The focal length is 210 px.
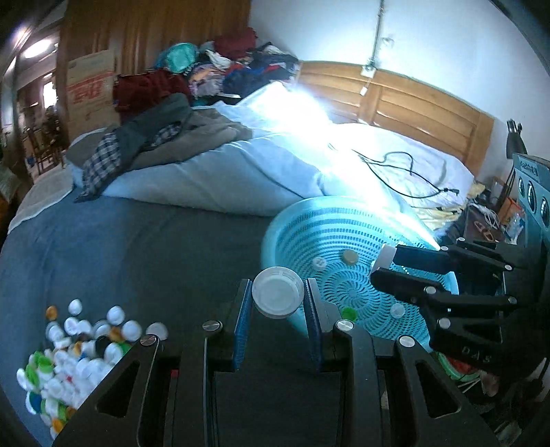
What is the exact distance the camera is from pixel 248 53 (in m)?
1.280

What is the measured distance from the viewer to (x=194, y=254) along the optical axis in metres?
0.416

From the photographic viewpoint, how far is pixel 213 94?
4.364ft

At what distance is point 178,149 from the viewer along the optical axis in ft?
2.105

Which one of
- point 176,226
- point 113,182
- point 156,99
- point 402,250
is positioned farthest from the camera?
point 156,99

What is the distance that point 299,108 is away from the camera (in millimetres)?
1106

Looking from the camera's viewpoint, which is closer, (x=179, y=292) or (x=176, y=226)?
(x=179, y=292)

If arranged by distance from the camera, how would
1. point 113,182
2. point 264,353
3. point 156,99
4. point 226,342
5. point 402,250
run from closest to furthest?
1. point 226,342
2. point 402,250
3. point 264,353
4. point 113,182
5. point 156,99

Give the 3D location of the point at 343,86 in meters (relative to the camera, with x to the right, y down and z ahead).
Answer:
(0.452, -0.968, 1.102)

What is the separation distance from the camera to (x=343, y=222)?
44.7 cm

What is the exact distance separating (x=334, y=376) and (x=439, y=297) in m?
0.242

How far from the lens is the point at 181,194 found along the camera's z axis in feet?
1.758

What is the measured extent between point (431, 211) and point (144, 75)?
78.93 inches

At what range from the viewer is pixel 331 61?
3.580ft

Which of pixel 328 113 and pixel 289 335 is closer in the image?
pixel 289 335

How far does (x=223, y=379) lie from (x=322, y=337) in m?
0.243

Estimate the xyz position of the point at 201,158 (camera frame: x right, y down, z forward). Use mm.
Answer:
(-248, -249, 646)

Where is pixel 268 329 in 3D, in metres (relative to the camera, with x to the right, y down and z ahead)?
(-0.011, 0.153, 0.311)

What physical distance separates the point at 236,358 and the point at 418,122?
131.0 centimetres

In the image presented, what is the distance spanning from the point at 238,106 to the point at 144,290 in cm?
113.6

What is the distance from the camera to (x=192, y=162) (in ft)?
2.053

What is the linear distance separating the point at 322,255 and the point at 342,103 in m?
1.201

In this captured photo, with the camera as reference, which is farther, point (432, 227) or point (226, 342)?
point (432, 227)
